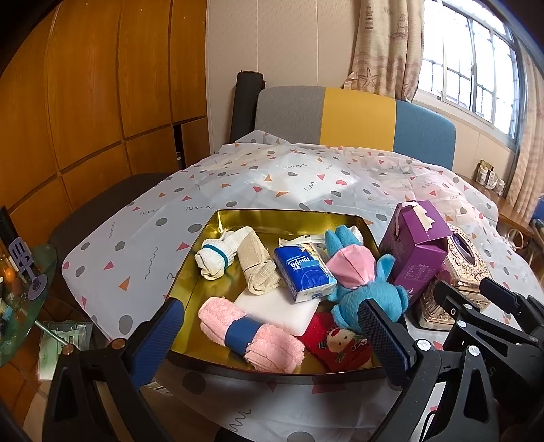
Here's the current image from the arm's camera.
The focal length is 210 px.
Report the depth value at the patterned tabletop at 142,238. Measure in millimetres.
403 millimetres
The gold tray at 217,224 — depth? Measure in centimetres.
38.8 centimetres
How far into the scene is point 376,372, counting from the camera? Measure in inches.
6.2 inches
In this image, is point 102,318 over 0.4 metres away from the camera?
No
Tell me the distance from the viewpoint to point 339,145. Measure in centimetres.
93.2 centimetres
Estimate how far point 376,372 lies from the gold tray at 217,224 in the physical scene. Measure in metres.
0.349 metres
